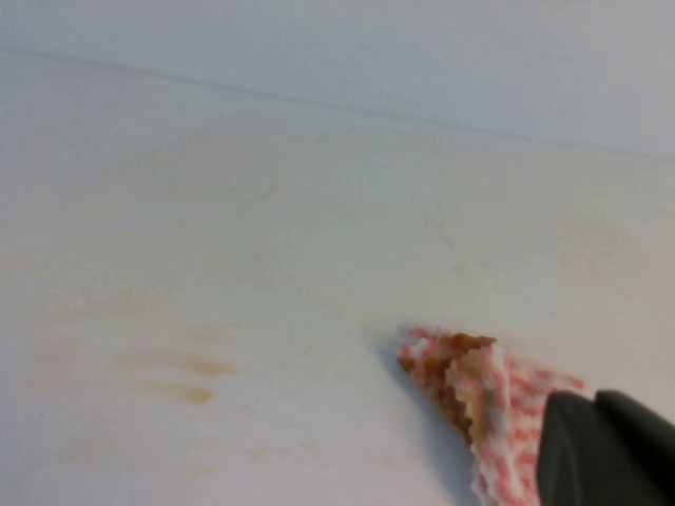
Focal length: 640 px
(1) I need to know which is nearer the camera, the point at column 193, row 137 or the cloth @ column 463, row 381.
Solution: the cloth @ column 463, row 381
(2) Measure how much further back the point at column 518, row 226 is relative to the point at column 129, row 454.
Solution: 11.9 centimetres
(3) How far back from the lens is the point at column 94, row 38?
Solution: 62.6 centimetres
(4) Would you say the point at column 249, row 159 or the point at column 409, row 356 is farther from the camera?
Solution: the point at column 249, row 159
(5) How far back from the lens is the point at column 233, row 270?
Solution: 46.6 centimetres
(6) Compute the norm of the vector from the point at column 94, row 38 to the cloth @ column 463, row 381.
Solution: 49.7 centimetres
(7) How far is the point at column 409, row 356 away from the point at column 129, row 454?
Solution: 17.2 centimetres
